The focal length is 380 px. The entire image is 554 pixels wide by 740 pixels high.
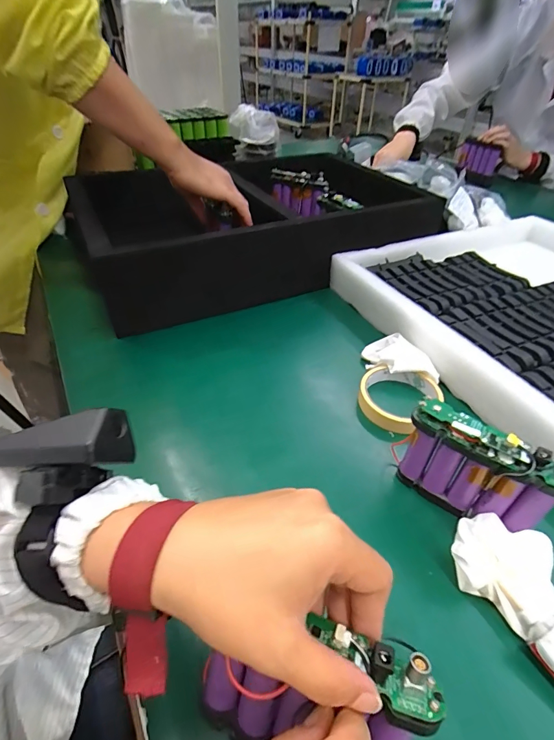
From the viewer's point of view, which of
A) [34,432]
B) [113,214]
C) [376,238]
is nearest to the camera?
[34,432]

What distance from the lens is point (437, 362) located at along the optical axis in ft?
1.461

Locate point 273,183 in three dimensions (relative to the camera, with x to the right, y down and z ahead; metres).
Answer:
(-0.007, -0.382, 0.783)

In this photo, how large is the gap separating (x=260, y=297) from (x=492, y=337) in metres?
0.361

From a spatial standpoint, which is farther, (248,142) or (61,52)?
(248,142)

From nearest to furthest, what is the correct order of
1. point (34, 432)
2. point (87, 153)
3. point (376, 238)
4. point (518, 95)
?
point (34, 432), point (376, 238), point (87, 153), point (518, 95)

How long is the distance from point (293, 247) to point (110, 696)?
1.908ft

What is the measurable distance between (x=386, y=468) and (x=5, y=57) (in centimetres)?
57.2

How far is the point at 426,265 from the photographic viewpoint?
1.954 feet

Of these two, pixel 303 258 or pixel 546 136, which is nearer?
pixel 303 258

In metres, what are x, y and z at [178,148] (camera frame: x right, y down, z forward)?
(-0.137, -0.307, 0.531)

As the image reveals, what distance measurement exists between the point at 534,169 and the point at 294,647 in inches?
52.23

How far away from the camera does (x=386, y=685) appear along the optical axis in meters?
0.178

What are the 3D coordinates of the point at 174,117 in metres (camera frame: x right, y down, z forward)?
(-0.281, -0.689, 1.048)

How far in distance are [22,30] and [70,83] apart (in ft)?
0.244

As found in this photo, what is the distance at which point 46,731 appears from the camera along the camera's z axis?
32.8cm

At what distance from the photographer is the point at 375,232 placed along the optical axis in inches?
23.47

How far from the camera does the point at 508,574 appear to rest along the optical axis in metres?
0.277

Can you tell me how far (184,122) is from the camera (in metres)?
1.009

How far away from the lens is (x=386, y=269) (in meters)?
0.586

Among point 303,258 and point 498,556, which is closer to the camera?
point 498,556

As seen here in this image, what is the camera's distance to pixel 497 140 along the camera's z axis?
0.992 metres

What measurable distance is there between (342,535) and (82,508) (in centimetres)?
12.4
